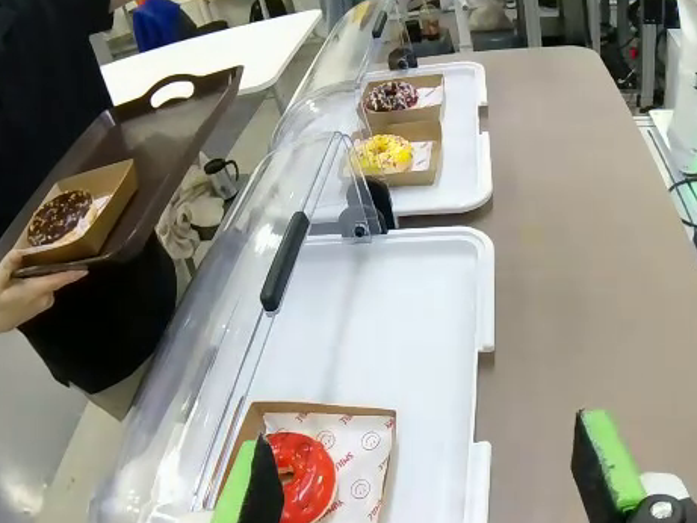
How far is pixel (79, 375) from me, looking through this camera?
Around 27.1 in.
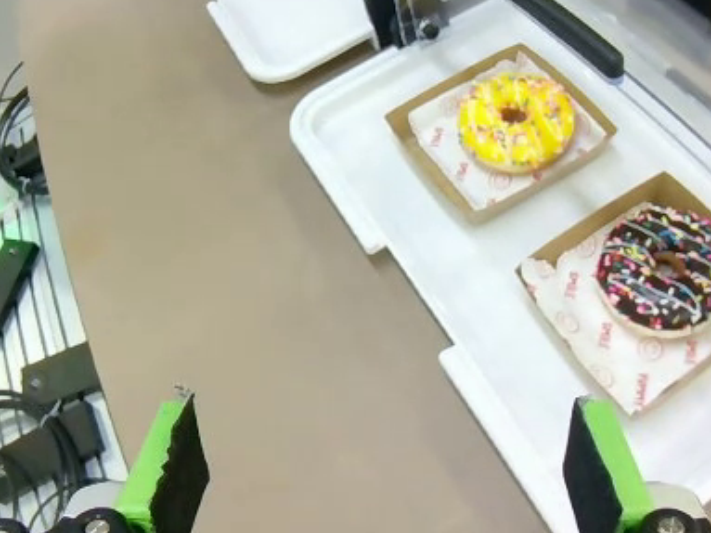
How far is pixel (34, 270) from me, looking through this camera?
Around 31.7 in.
